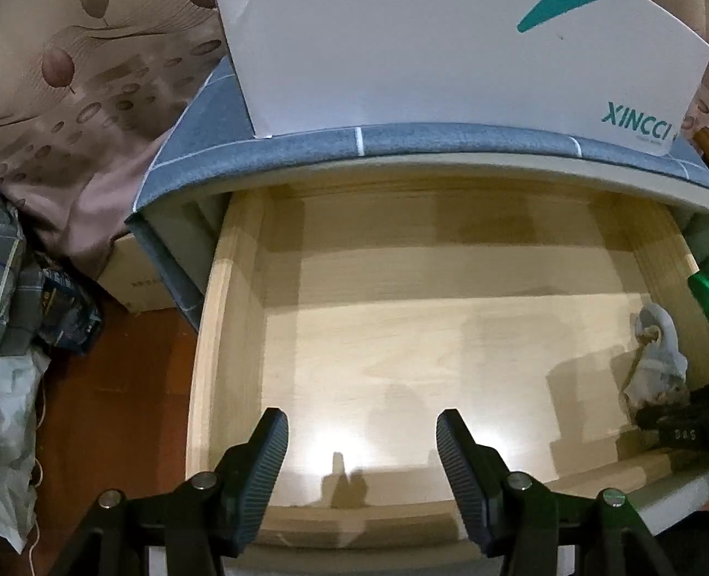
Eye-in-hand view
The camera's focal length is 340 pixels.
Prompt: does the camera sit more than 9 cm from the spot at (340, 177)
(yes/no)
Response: Yes

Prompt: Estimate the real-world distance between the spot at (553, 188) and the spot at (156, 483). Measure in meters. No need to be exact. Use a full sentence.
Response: A straight line from the spot at (553, 188) to the spot at (156, 483) would be 0.81 m long.

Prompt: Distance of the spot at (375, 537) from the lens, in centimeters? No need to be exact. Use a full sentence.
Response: The spot at (375, 537) appears at a camera distance of 14 cm.

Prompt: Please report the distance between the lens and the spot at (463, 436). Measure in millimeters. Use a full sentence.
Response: Measured from the camera, the spot at (463, 436) is 94 mm away.

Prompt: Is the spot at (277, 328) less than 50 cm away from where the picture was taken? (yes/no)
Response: Yes

